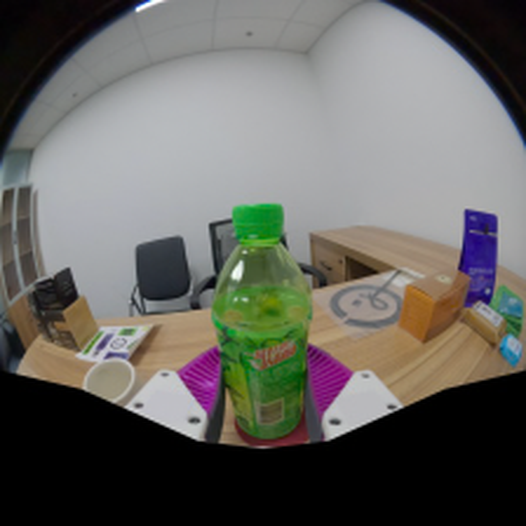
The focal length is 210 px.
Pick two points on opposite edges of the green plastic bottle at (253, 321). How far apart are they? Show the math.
Actual size ≈ 5.0 cm
Endpoints: (212, 321), (311, 321)
Size in pixels = 311 - 212 = 99 px
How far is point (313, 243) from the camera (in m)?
1.203
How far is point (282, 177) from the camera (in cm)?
149.8
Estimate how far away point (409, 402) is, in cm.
13.4
